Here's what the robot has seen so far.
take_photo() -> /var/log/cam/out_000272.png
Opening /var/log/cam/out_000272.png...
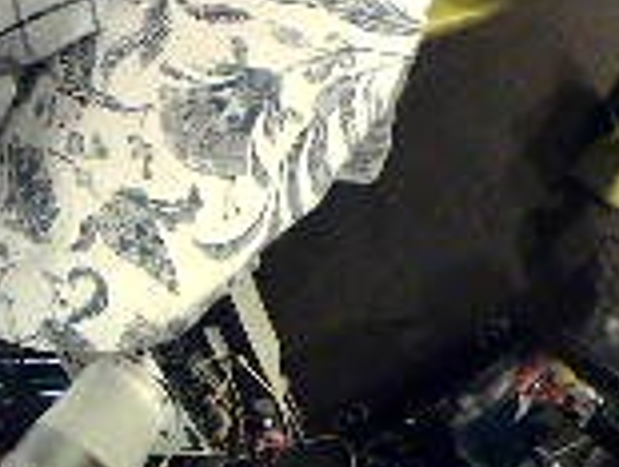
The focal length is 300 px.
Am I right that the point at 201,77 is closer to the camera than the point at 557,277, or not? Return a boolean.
true
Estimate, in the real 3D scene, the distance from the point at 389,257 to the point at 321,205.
approximately 0.298 metres
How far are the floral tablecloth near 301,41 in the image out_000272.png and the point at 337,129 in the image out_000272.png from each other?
approximately 0.070 metres
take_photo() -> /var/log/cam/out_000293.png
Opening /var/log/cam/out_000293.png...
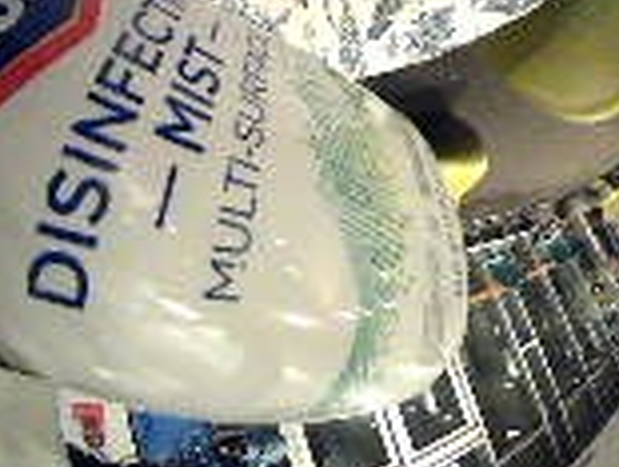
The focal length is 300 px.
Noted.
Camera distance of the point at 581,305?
approximately 3.520 metres
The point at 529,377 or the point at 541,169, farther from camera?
the point at 529,377
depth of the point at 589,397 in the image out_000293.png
approximately 3.439 metres
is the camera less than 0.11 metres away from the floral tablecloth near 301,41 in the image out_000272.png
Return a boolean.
false
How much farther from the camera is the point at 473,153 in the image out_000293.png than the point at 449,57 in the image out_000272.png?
0.742 metres
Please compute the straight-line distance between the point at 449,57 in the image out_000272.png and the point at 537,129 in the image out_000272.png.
approximately 0.494 metres
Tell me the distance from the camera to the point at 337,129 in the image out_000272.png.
approximately 0.201 metres
